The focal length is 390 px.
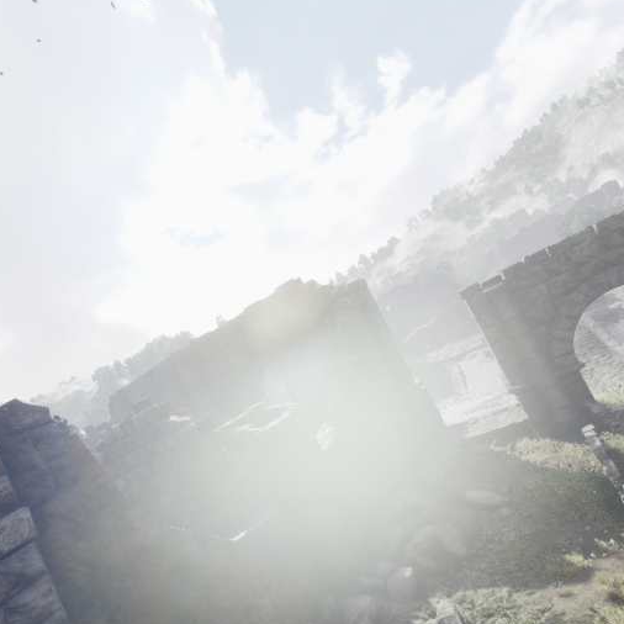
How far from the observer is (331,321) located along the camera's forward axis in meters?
14.8

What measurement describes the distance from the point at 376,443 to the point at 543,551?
18.0 ft

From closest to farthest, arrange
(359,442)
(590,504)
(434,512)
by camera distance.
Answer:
(590,504) → (434,512) → (359,442)

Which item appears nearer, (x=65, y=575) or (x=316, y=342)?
(x=65, y=575)

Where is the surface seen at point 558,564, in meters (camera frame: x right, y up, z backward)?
(3.98, -4.13, -6.35)

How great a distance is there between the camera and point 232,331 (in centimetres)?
1956

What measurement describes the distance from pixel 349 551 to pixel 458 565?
2072 mm

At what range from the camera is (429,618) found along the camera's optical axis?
5.92m

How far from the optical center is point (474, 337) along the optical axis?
4817cm

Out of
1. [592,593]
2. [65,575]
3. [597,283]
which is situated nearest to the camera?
[65,575]

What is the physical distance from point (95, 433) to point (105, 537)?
23742 mm

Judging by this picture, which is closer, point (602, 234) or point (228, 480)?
point (228, 480)

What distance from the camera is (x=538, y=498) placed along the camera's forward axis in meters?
8.44

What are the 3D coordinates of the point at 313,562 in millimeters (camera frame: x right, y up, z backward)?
(24, -4694, -6988)

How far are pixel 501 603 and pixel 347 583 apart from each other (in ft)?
8.61

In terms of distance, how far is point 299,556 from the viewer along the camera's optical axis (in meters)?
6.74

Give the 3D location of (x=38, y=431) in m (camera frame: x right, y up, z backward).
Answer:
(-3.25, -1.43, -4.39)

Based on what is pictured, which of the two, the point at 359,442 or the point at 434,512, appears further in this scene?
the point at 359,442

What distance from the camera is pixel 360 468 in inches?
402

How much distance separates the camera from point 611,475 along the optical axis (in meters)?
7.26

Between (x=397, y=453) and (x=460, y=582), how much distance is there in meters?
5.97

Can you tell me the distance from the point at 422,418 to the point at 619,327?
2598 centimetres

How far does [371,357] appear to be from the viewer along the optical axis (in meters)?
15.1
